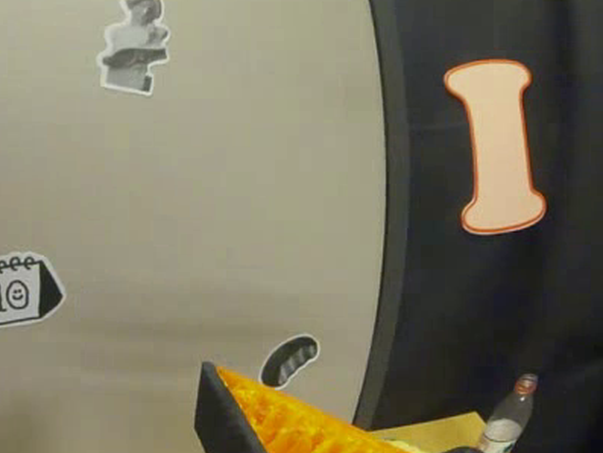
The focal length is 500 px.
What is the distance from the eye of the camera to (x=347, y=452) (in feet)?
0.365

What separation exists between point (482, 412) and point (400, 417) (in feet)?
0.566

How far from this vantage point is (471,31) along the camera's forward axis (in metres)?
0.685

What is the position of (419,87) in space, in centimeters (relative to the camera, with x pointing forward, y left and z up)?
(69.3, -18.6, 21.7)

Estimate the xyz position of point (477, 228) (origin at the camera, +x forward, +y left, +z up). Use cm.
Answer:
(74.1, -27.9, -1.0)

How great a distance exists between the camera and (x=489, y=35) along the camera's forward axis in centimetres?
68.9

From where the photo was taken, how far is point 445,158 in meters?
0.716

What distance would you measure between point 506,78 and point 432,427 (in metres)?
0.636

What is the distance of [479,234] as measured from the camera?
0.743 meters

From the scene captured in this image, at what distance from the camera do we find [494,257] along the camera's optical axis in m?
0.754

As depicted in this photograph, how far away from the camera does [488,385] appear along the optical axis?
0.802 metres

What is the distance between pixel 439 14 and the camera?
676 millimetres

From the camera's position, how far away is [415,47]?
0.681 meters

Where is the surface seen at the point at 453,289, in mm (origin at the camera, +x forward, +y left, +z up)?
(757, -247, -112)
